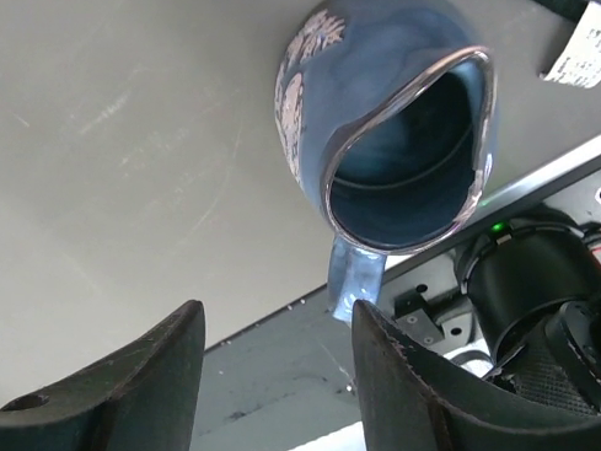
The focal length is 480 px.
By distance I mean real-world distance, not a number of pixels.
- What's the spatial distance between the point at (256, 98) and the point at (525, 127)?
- approx. 0.125 meters
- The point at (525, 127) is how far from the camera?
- approx. 0.224 meters
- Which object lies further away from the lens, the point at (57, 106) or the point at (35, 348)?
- the point at (35, 348)
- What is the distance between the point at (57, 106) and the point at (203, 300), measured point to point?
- approx. 0.133 meters
